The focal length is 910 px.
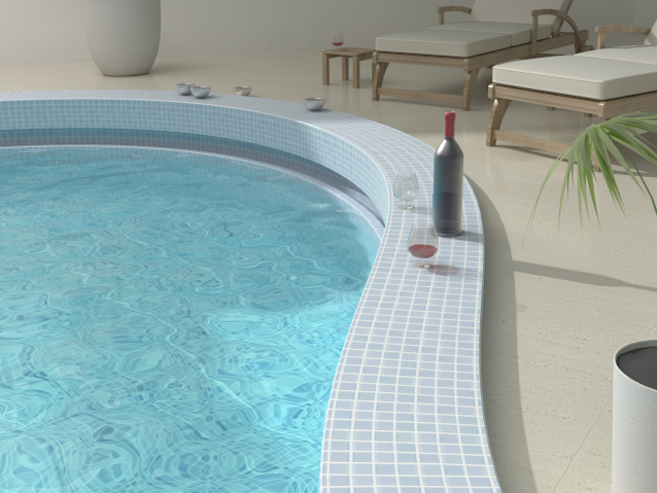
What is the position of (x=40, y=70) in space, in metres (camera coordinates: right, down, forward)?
(-2.56, -1.56, 7.91)

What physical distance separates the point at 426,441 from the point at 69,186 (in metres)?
3.72

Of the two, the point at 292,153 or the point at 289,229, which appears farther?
the point at 292,153

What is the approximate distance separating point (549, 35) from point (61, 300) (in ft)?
14.4

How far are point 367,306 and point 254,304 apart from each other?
97cm

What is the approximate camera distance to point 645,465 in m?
1.75

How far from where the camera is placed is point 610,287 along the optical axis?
3006mm

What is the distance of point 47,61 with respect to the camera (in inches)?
327

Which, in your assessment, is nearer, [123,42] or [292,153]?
[292,153]

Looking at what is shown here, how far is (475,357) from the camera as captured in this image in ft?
7.73

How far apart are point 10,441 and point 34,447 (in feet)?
0.28

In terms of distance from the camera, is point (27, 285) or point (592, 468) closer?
point (592, 468)

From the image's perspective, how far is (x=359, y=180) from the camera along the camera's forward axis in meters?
4.59

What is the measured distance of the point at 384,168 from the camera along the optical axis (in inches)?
164

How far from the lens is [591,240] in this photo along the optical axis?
11.3 feet

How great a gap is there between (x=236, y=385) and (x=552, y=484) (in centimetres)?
122

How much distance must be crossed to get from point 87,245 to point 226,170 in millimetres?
1459

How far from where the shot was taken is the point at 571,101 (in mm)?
4415

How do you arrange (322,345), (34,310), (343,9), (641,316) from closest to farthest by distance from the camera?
(641,316) < (322,345) < (34,310) < (343,9)

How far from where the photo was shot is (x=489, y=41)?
591cm

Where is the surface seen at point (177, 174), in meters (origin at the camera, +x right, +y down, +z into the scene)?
(-0.91, -0.43, 5.43)

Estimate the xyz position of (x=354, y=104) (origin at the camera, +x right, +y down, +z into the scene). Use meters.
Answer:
(0.18, -0.95, 6.11)

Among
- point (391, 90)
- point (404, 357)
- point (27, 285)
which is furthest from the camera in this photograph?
point (391, 90)
